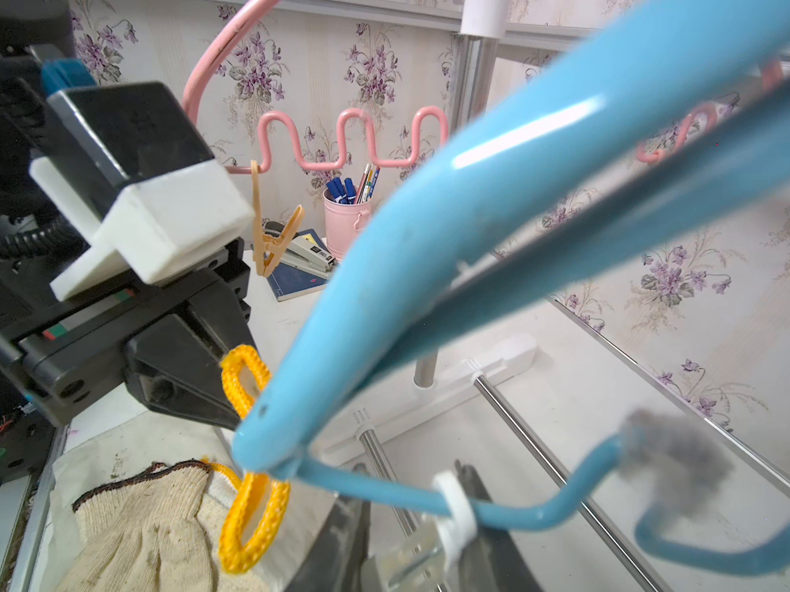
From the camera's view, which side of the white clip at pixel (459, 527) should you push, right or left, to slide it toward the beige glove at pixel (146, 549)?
right
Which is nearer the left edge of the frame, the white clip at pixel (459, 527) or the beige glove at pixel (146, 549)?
the beige glove
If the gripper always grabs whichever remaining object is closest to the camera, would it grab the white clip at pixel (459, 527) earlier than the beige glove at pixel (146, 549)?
yes
